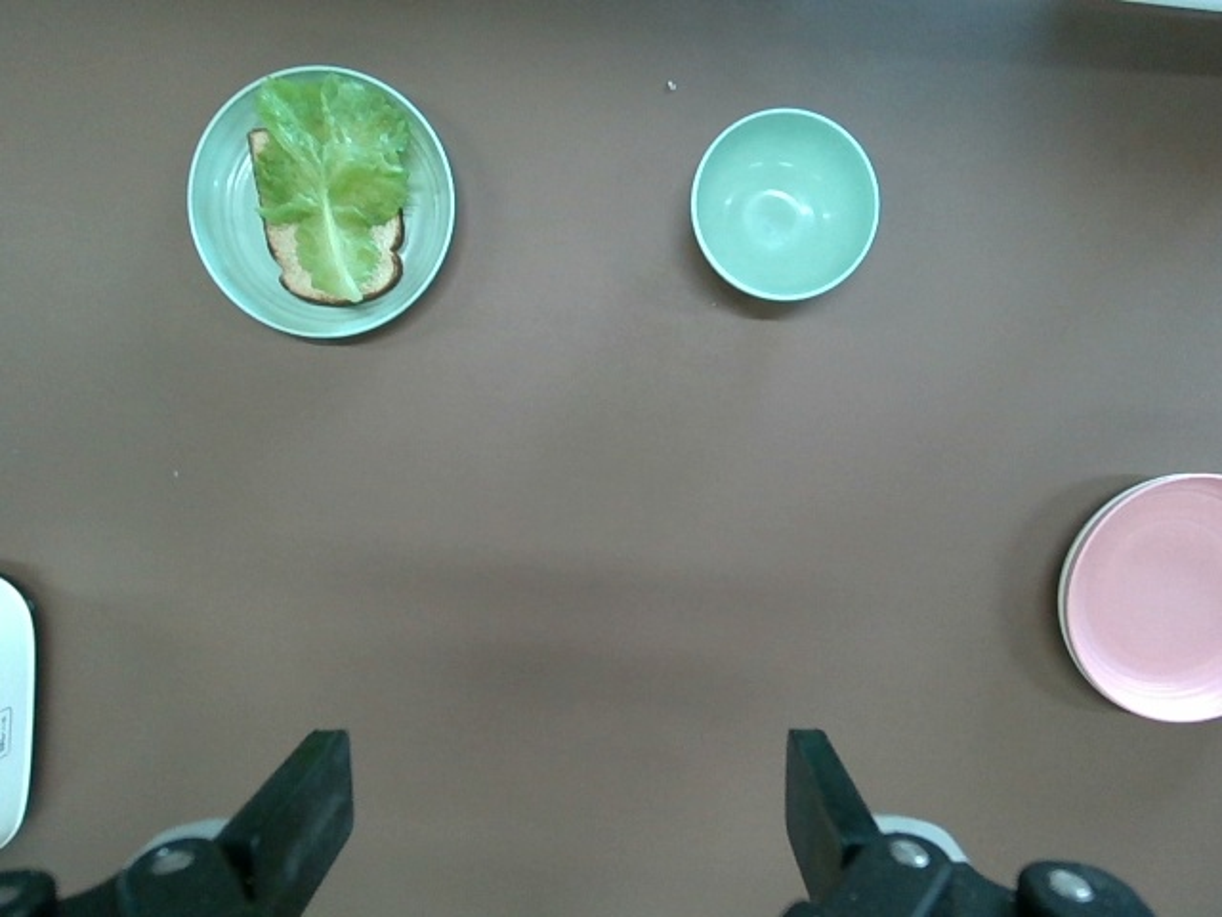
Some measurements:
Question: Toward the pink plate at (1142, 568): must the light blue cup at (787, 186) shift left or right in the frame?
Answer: right

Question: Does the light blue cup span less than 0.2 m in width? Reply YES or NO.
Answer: YES

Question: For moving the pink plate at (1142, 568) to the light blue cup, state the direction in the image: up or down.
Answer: up

